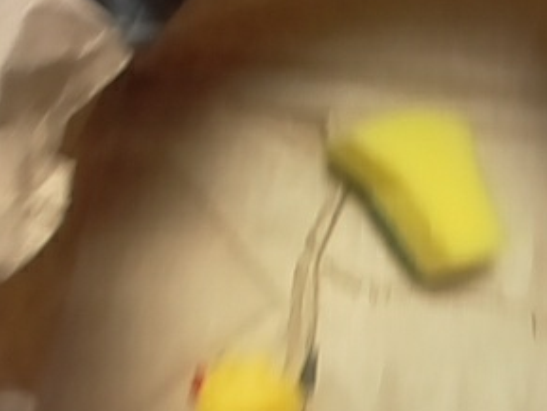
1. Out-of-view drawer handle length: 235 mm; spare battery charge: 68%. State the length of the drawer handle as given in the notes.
235 mm
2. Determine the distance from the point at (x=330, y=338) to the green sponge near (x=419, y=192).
2.4 inches
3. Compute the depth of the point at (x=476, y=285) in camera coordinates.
9.1 inches
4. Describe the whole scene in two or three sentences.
A yellow sponge with a dark green side sits on a pale, wood-like surface, and a thin tan strand runs down from near it. A yellow object with a bit of red beside it is cut off by the bottom edge, and something tan and crumpled is at the upper left. The picture is quite blurry.
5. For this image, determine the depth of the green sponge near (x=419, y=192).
8.7 inches
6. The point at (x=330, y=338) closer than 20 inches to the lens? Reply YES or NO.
YES
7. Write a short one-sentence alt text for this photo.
A blurry view of a yellow and green sponge on a pale, wood-like surface, with another yellow object at the bottom edge.
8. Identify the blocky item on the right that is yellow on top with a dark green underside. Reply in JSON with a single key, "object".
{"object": "sponge"}
